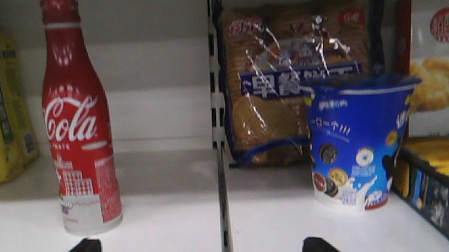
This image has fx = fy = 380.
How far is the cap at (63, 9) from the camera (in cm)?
27.9
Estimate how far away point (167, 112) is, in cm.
55.8
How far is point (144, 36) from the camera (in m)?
0.519
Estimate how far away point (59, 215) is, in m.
0.374
